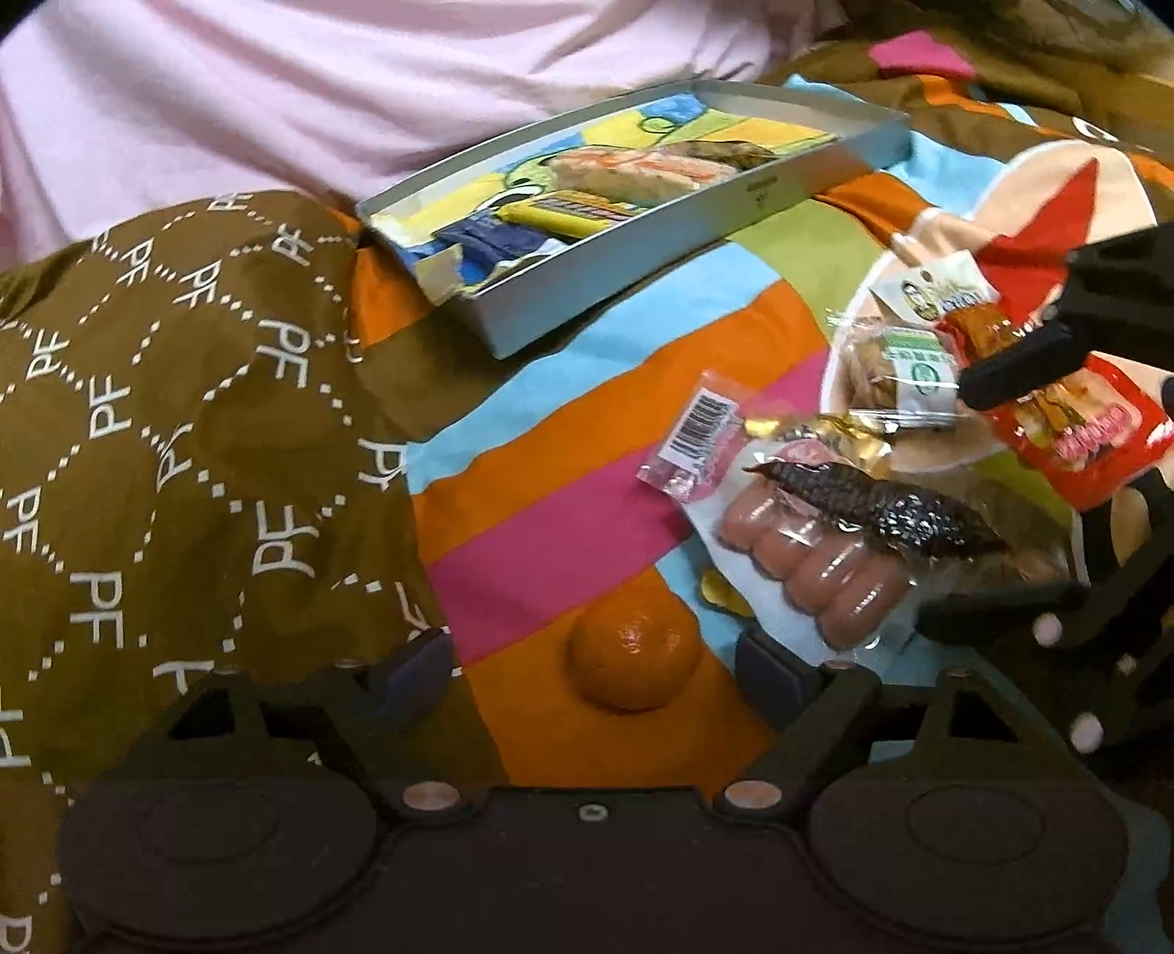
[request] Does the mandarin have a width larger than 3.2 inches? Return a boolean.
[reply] false
